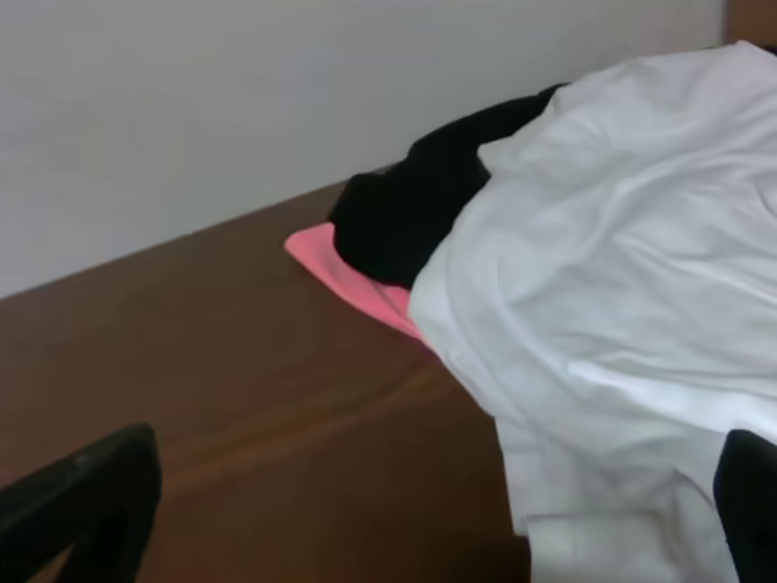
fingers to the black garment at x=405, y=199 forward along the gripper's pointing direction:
36.2 cm.
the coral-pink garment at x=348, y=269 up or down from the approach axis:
Down.
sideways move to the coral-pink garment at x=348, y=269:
Left 7.0 cm.
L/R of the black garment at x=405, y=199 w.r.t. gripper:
Left.
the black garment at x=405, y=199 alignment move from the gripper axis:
Left 2.7 cm, down 6.9 cm.
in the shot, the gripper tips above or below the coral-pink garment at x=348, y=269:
Below.
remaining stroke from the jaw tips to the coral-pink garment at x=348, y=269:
32.4 cm.
